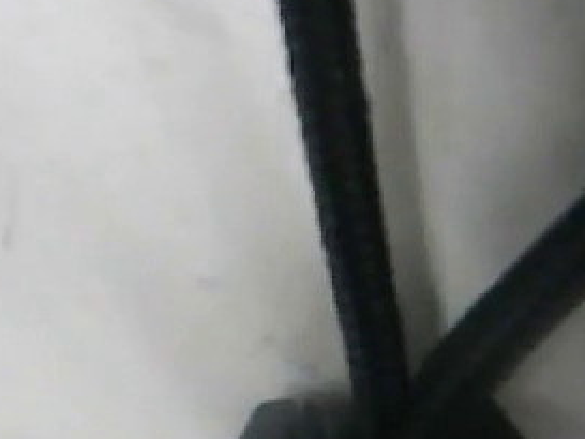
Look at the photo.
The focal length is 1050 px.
Q1. Tell me if the point at <528, 191> is nearer to the camera than 20 centimeters. Write 1 for yes and 0 for no.
A1. 1

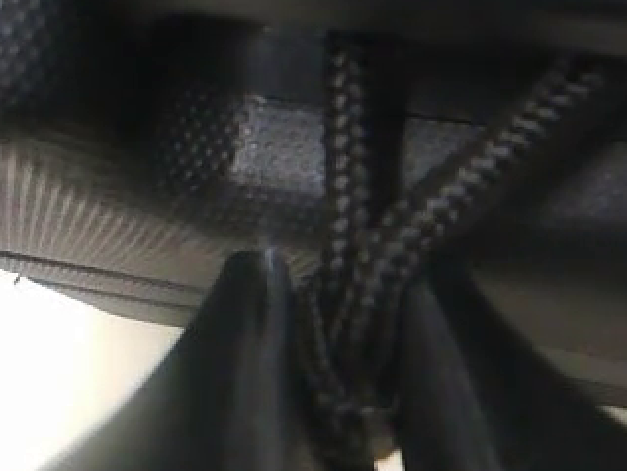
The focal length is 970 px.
Q2. Tell me if the point at <175, 252> is nearer to the camera than 30 centimeters. Write 1 for yes and 0 for no.
A2. 1

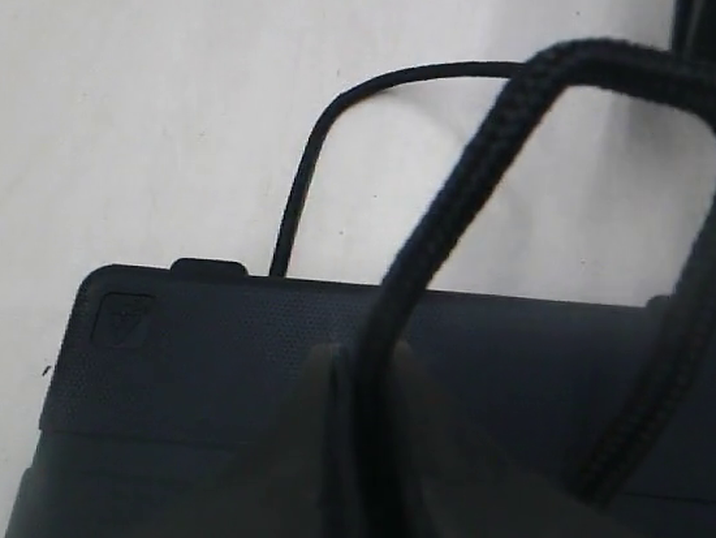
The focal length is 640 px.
Q3. Tell me if the point at <156, 113> is nearer to the camera than 70 centimeters. Write 1 for yes and 0 for no.
A3. 1

